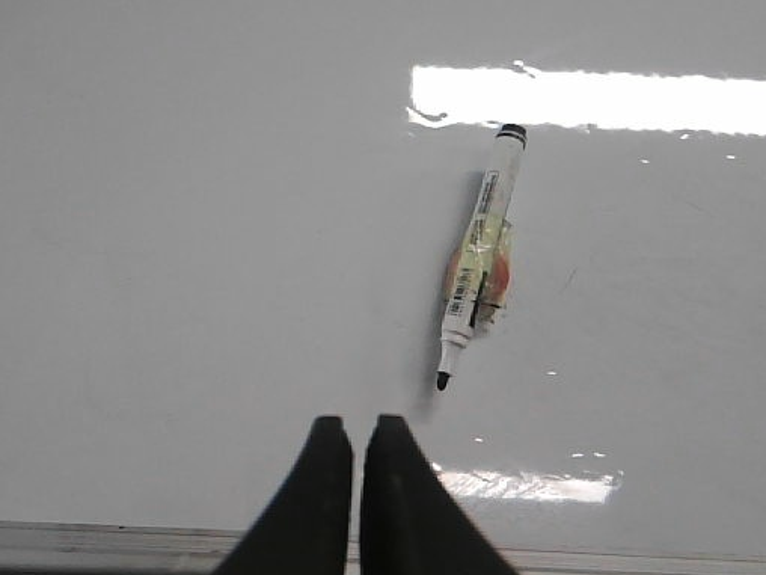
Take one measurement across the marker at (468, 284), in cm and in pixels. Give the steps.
True size ~ 13.7 cm
Opposite edges: (437, 387), (517, 126)
Size in the image = sqrt((517 - 437)**2 + (387 - 126)**2) = 273 px
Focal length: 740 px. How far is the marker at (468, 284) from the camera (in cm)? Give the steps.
Distance from the camera = focal length * true size / size in the image = 740 * 13.7 / 273 = 37.1 cm
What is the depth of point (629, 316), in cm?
36.8
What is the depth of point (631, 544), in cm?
33.3
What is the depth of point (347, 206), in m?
0.378
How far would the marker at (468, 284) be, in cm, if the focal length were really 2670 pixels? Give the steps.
Distance from the camera = focal length * true size / size in the image = 2670 * 13.7 / 273 = 134.0 cm
